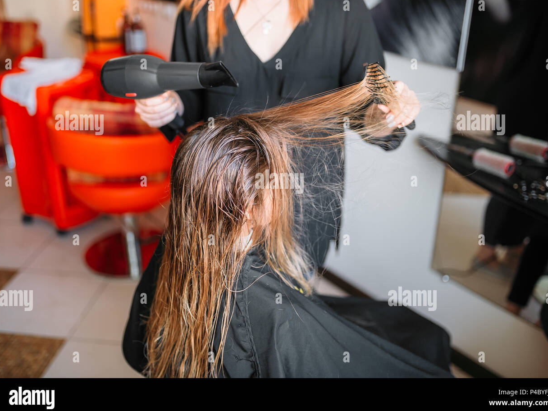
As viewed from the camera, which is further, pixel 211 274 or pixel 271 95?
pixel 271 95

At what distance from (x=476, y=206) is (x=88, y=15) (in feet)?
8.94

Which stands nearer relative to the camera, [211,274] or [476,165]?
[211,274]

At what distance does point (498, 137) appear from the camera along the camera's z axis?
1.47 m

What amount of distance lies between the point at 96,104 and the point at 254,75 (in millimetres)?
1006

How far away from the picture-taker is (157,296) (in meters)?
1.06

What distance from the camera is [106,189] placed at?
198 cm

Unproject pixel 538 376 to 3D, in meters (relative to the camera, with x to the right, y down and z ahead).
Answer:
(0.88, 0.57, 1.58)

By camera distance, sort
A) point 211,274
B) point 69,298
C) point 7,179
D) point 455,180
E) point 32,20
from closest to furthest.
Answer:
point 211,274 < point 455,180 < point 69,298 < point 7,179 < point 32,20

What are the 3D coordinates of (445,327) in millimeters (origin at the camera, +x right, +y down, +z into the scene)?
(656, 467, 1800)

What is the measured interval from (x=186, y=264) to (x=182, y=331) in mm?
156

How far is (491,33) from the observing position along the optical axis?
4.39 feet

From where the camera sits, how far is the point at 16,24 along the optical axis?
3.23 metres

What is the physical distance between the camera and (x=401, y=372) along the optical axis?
3.47 feet

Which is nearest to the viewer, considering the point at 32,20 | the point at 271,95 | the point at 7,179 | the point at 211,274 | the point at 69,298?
the point at 211,274

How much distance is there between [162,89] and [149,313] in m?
0.53

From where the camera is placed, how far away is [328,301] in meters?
1.30

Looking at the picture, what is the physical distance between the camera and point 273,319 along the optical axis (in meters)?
0.93

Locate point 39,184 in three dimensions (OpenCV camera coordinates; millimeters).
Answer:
(-1259, -115, 2559)

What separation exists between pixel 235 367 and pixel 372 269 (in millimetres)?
1195

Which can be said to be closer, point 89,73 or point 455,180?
point 455,180

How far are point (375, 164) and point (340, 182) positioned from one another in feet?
1.36

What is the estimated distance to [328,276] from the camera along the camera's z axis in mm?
2288
